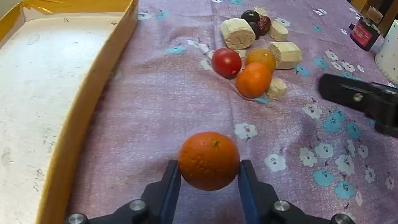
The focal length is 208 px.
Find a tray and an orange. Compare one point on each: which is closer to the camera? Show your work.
Tray: at (82, 68), depth ~ 19.4 cm
Orange: at (209, 160), depth ~ 10.4 cm
Comparison: 10.4 < 19.4
Answer: orange
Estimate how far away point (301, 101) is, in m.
0.210
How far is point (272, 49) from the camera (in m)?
0.225
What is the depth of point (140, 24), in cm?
25.2
